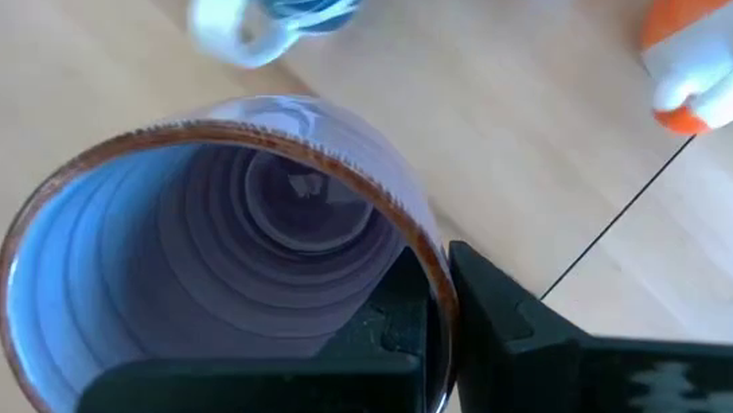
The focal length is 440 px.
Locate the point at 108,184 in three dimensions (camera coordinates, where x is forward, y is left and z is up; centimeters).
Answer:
(9.8, 5.7, 0.5)

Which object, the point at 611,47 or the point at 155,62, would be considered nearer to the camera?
the point at 611,47

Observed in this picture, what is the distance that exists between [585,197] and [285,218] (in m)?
0.180

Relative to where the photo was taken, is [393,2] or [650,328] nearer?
[393,2]

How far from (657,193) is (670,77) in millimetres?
117

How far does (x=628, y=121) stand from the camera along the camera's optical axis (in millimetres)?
241

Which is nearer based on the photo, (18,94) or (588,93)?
(588,93)

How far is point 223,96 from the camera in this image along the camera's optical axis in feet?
0.971

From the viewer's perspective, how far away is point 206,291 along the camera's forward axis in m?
0.131

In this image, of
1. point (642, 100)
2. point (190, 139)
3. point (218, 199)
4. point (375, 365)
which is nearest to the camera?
point (375, 365)

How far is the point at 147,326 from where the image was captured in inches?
4.54

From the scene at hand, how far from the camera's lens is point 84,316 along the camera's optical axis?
0.336ft

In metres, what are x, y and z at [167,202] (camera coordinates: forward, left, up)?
(0.125, 0.056, 0.001)

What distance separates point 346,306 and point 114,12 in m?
0.282

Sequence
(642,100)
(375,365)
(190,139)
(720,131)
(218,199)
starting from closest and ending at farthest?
(375,365) → (190,139) → (218,199) → (642,100) → (720,131)

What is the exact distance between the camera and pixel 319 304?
0.452 ft

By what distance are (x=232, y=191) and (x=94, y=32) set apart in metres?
0.240

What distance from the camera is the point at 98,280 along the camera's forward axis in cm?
10.7

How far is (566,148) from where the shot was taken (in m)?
0.244

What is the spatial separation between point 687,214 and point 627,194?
81 mm

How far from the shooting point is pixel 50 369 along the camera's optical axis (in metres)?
0.093

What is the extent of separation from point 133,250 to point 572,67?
23.6 centimetres

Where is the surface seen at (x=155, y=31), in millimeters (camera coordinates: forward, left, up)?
(297, 143, 118)
